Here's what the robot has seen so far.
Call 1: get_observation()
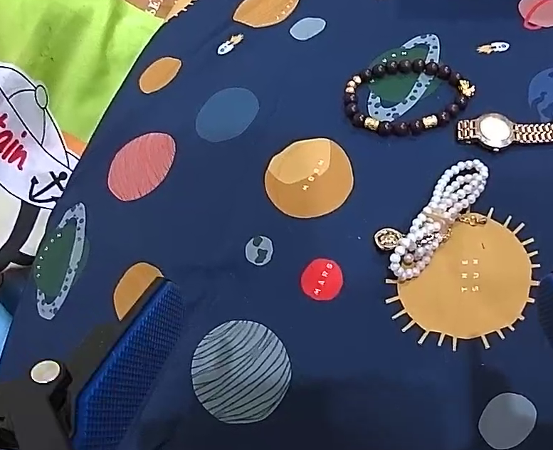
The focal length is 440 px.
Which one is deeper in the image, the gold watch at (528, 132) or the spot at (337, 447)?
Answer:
I'd go with the gold watch at (528, 132).
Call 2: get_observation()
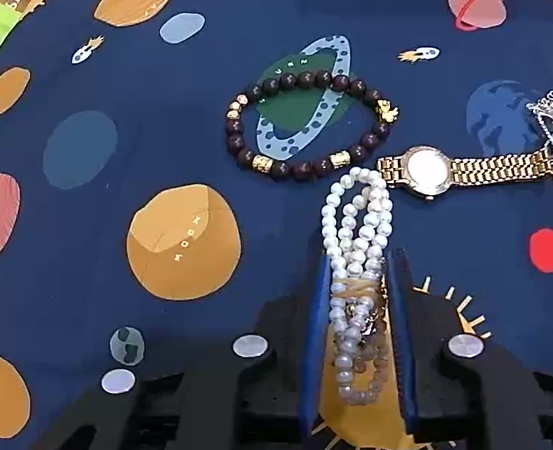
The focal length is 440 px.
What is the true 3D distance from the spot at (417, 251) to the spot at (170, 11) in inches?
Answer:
The distance is about 7.2 inches.
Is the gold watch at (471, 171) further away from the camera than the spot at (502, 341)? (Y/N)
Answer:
Y
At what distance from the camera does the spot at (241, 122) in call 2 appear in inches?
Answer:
About 7.3 inches.
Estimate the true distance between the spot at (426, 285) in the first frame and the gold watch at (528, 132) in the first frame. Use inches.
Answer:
I get 4.0 inches.
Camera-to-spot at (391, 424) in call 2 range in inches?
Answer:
It's about 5.4 inches away.
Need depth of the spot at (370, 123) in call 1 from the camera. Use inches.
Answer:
8.8 inches.
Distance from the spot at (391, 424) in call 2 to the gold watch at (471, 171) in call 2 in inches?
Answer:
4.2 inches or so.
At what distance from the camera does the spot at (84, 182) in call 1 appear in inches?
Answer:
It's 10.6 inches away.
